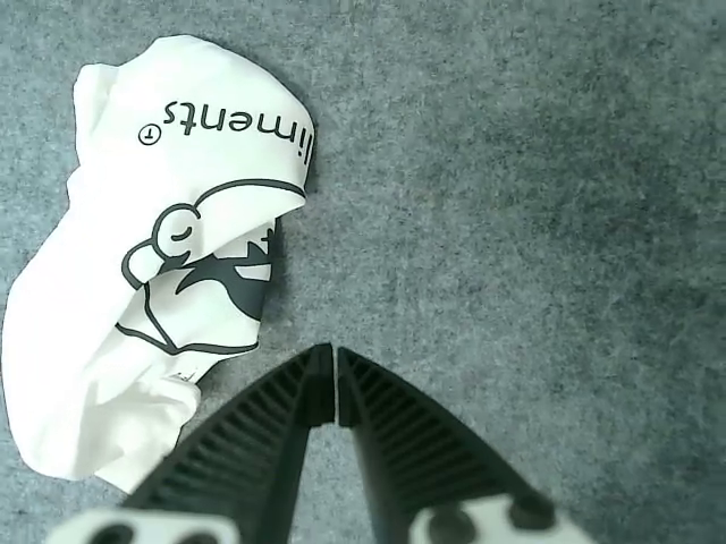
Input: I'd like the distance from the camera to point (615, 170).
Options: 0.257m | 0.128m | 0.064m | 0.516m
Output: 0.257m
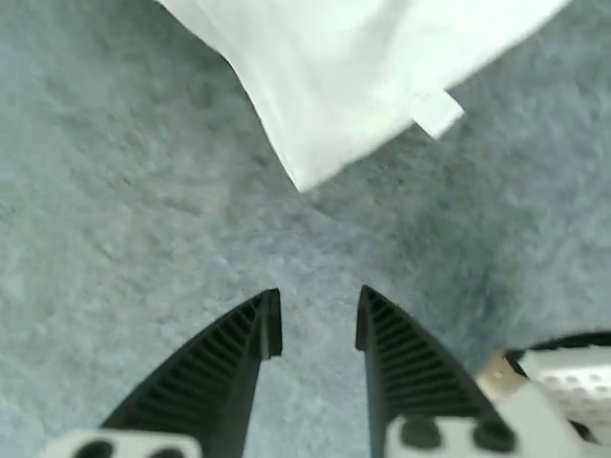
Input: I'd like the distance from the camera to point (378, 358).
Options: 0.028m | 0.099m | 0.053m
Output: 0.099m
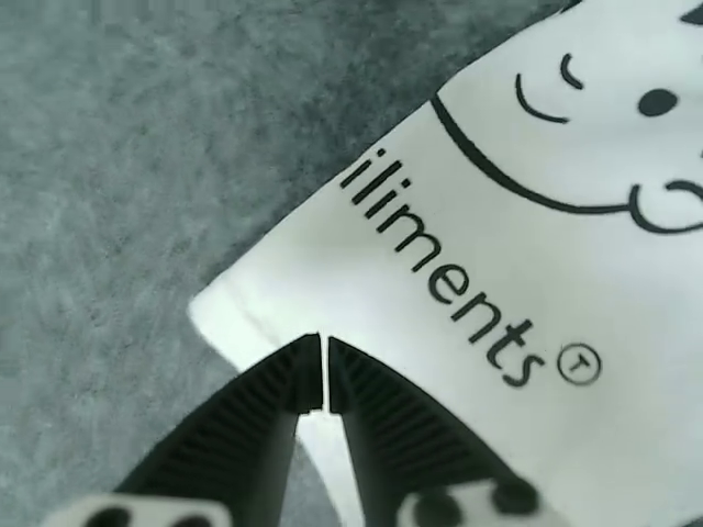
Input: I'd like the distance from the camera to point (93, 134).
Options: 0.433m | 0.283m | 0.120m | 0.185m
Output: 0.185m
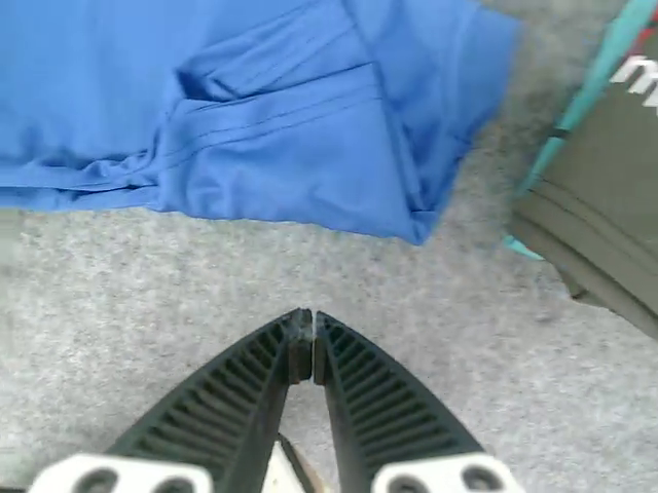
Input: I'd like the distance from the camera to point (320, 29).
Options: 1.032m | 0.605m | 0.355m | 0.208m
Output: 0.208m
